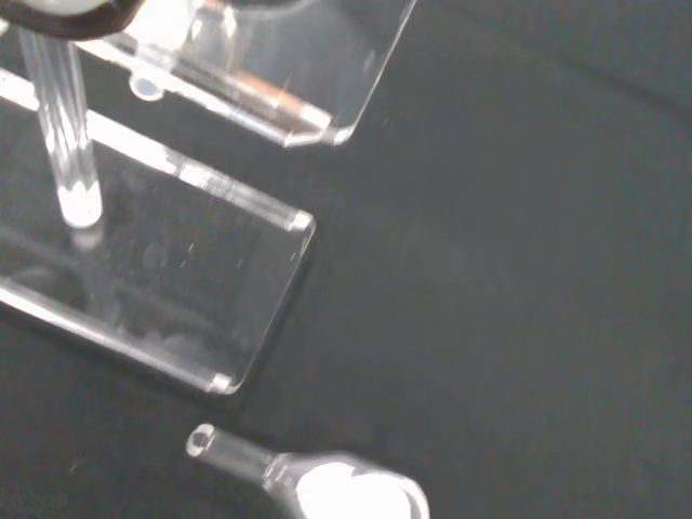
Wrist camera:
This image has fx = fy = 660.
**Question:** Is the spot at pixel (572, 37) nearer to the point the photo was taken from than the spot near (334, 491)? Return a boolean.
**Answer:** false

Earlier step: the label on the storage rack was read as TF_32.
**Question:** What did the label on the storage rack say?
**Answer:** The label on the storage rack said TF_32.

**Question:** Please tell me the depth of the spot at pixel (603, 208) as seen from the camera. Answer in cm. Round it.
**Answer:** 39 centimetres.

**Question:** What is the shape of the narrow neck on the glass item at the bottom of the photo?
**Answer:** A thin cylinder

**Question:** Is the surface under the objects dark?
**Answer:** Yes, it is dark

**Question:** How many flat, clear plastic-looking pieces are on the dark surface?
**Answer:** Two

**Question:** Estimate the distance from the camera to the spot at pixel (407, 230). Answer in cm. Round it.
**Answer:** About 35 centimetres.

